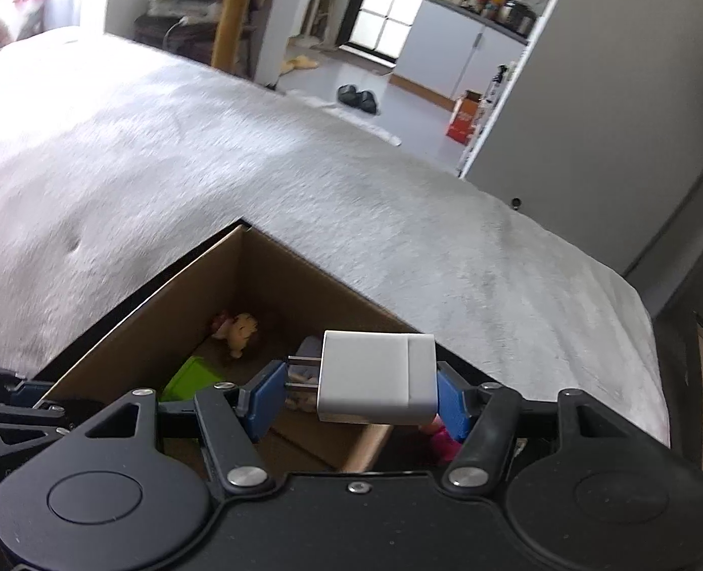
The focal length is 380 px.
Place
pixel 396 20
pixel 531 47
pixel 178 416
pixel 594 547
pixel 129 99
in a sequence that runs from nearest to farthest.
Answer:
1. pixel 594 547
2. pixel 178 416
3. pixel 129 99
4. pixel 531 47
5. pixel 396 20

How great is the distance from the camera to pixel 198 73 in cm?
69.8

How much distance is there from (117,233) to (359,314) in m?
0.279

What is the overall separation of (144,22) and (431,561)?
1.810 m

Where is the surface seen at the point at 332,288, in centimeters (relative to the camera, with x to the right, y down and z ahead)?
(-1.3, 0.2, 25.4)

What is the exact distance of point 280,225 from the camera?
0.438 metres

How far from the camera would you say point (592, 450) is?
56 mm

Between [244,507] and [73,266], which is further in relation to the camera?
[73,266]

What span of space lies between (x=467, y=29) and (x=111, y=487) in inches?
112.13

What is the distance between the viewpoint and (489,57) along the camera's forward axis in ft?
7.016

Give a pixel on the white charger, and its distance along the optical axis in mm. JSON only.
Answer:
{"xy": [377, 378], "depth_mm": 126}

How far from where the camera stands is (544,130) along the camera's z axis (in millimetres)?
1305

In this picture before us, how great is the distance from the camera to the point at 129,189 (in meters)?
0.393

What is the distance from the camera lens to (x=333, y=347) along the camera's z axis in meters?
0.134

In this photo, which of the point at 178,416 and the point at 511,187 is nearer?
the point at 178,416

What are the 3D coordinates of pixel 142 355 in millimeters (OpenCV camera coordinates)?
(-135, 46, 214)

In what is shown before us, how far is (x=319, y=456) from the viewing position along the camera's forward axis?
257mm

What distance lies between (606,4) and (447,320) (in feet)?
4.818
